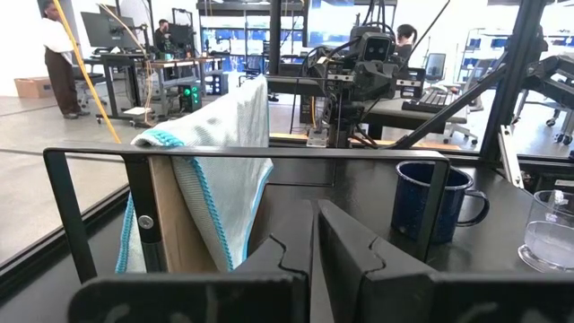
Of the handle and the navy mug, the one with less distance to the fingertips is the navy mug.
